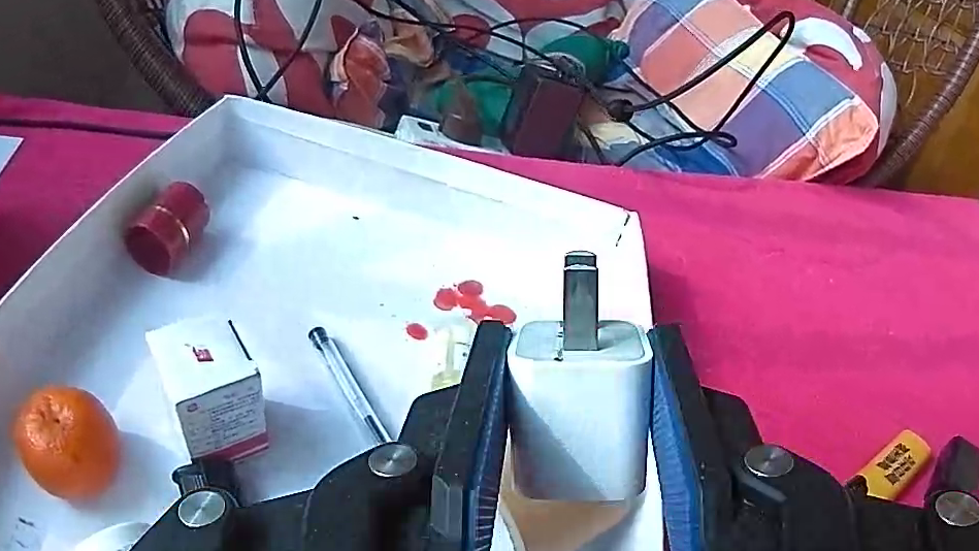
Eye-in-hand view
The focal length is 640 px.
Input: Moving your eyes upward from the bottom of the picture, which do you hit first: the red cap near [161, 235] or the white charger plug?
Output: The white charger plug.
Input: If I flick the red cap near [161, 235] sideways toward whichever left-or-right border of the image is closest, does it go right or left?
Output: Left.
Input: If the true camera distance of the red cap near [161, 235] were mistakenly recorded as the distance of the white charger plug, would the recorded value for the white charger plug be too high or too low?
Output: Too high.
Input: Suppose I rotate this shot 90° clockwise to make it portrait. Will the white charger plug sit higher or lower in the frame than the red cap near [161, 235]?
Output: Lower.
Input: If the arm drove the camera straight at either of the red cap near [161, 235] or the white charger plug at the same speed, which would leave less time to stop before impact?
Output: The white charger plug.
